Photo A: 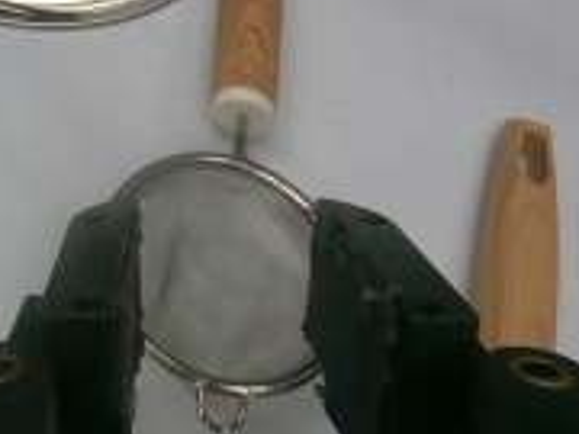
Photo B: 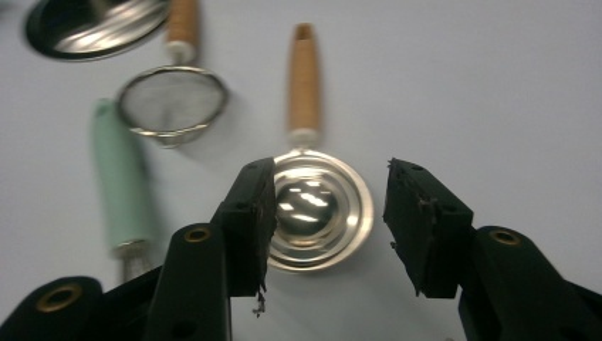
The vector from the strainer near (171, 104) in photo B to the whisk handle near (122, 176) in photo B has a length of 3 inches.
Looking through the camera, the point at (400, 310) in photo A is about 3 inches away.
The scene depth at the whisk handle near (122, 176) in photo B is 7 inches.
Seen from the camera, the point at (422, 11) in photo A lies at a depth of 11 inches.
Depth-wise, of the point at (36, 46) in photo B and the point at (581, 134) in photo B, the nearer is the point at (581, 134) in photo B.
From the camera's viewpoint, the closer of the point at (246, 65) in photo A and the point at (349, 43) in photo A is the point at (246, 65) in photo A.
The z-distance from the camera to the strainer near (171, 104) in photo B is 9 inches.
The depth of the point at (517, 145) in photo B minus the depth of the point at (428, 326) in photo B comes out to 2 inches.
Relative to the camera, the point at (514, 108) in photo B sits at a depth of 9 inches.
